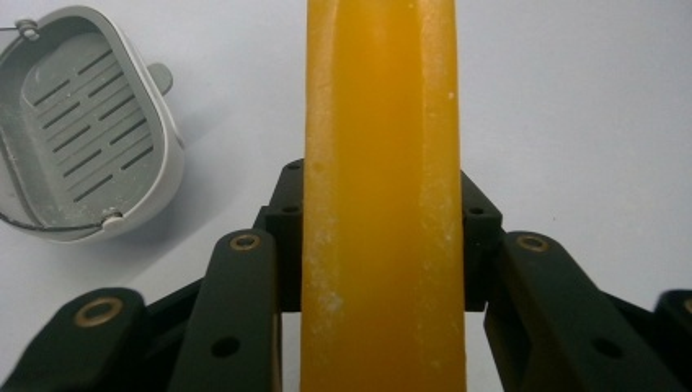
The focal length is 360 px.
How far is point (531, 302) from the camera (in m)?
0.061
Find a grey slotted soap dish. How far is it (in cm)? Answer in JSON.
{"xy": [92, 147], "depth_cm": 18.9}
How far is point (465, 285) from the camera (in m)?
0.085
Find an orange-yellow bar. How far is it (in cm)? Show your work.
Position in the image: (382, 280)
Endpoints: (306, 195), (459, 195)
Size in the image = 459 - 306 = 153 px
Actual size ~ 3.2 cm
Depth = focal length * actual size / size in the image = 360 * 3.2 / 153 = 7.5 cm
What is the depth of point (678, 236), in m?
0.232
